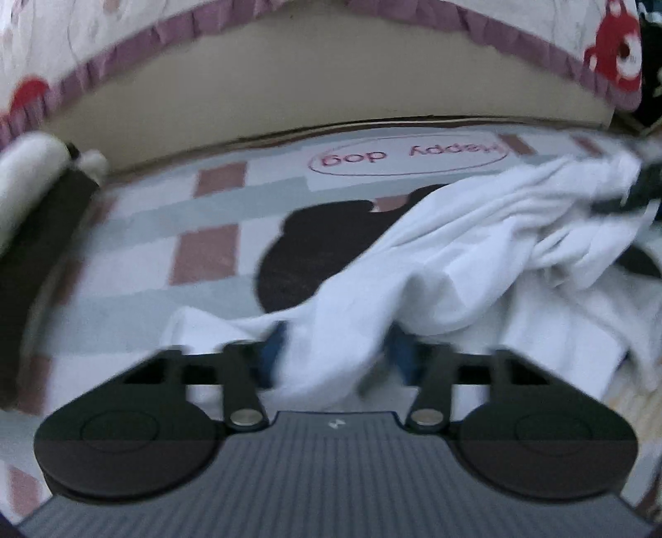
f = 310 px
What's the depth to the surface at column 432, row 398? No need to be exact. 0.07 metres
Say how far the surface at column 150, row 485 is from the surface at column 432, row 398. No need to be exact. 0.07 metres
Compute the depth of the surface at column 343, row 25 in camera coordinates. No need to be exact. 0.32 metres
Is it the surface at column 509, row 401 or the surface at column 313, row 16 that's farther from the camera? The surface at column 313, row 16
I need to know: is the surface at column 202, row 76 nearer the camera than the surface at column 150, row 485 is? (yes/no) No
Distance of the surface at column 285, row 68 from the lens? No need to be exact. 0.36 metres
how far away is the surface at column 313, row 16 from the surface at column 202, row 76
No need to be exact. 0.18 metres
